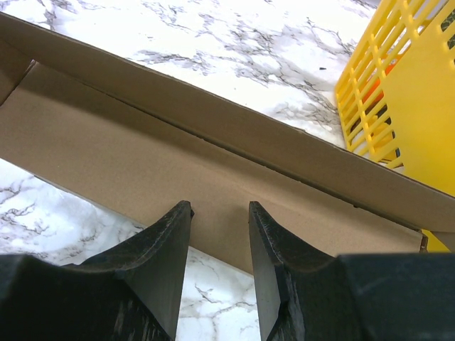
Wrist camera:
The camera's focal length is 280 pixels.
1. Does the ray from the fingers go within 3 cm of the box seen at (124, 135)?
No
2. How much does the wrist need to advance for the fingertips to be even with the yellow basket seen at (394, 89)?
About 0.144 m
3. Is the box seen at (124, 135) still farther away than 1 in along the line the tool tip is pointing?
Yes
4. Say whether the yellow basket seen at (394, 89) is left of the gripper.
No
